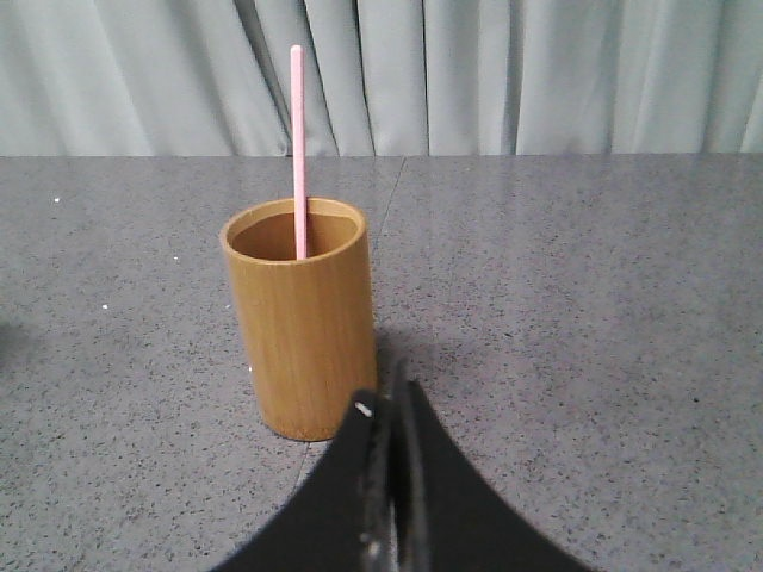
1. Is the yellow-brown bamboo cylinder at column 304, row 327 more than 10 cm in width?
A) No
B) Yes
A)
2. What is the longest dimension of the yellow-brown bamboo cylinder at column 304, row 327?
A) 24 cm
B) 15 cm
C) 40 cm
B)
